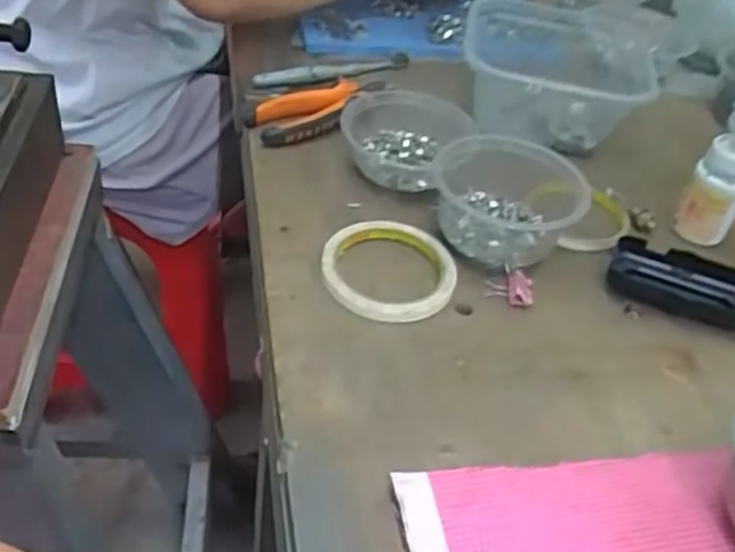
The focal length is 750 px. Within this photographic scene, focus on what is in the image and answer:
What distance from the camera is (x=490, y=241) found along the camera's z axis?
0.57m

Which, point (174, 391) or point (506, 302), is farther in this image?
point (174, 391)

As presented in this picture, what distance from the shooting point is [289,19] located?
0.77 meters

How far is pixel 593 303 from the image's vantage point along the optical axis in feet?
1.84

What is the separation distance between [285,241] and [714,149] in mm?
339

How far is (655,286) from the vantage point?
0.57 metres

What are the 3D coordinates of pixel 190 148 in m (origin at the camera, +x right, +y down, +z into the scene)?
(-0.216, -0.156, 0.906)

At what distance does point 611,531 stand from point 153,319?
1.886 ft

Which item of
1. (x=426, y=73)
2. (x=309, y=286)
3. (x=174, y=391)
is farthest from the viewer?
(x=174, y=391)

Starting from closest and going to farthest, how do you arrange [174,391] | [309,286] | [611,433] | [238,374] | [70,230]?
[611,433], [309,286], [70,230], [174,391], [238,374]

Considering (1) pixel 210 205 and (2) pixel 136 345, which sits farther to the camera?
(1) pixel 210 205

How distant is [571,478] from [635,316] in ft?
0.56

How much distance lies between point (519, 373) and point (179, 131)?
1.850 ft

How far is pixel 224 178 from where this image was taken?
946 mm

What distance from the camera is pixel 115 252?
739 millimetres

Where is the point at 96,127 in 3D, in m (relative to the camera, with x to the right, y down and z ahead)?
(-0.313, -0.171, 0.853)

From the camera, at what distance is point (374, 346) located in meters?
0.49

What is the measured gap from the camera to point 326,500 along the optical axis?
0.41m

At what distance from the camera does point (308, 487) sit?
41.5 centimetres

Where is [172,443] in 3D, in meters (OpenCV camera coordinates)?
(-0.262, 0.224, 1.006)

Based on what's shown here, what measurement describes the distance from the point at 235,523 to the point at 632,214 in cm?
75.5

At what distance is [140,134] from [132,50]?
9.6 centimetres
